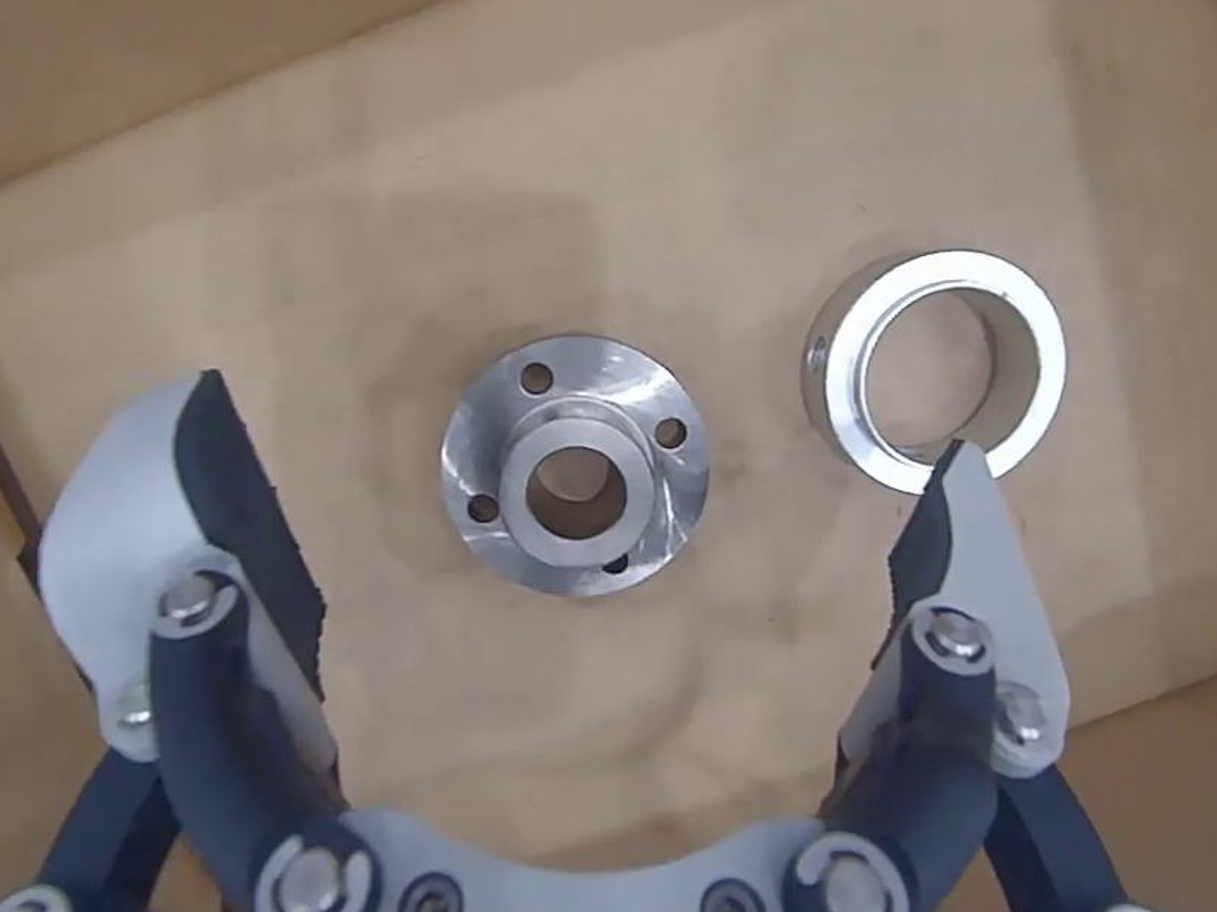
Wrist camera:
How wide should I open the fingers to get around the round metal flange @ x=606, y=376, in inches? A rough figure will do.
about 2 inches

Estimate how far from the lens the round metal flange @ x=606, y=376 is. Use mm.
about 145 millimeters

